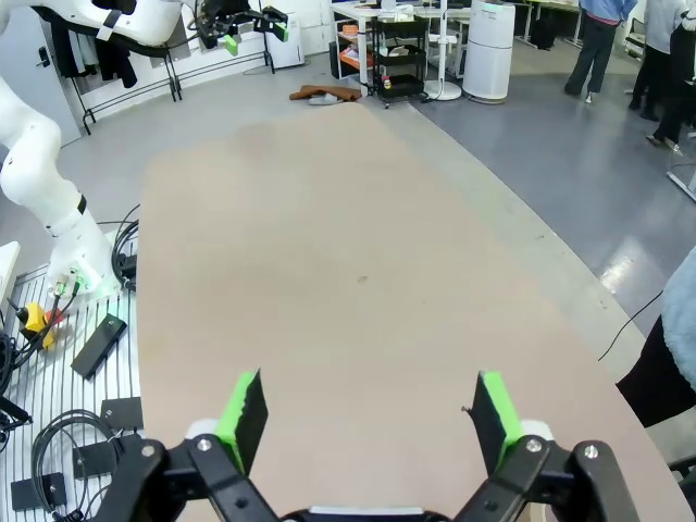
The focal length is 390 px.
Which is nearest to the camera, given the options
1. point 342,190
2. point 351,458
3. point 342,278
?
point 351,458

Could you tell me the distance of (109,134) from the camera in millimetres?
3091

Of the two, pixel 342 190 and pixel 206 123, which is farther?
pixel 206 123

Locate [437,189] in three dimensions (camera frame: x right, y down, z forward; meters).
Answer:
(0.167, -0.152, 0.709)

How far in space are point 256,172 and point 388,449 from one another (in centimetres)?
61.1

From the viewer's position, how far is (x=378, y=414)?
436 millimetres

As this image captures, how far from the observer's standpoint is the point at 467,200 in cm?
207.9

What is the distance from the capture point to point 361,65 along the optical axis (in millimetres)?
2848

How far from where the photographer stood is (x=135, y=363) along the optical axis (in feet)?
2.171

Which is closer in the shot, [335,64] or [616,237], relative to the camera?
[616,237]

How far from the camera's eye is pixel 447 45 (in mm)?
2840

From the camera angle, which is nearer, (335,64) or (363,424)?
(363,424)

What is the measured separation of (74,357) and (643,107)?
4763mm

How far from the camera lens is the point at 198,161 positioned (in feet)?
2.782

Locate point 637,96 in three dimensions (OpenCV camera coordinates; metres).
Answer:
(2.968, -1.791, 2.904)

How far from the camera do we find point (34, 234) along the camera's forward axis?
2.148 meters

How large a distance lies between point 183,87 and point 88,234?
3.657 meters

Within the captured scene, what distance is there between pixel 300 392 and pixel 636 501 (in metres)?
0.453

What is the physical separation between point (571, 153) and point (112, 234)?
2.804 meters

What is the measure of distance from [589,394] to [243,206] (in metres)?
0.659

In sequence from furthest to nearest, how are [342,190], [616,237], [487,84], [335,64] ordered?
[335,64], [487,84], [616,237], [342,190]

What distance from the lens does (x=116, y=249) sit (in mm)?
809

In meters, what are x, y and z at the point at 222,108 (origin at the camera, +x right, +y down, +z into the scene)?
(-1.123, -1.437, 3.112)
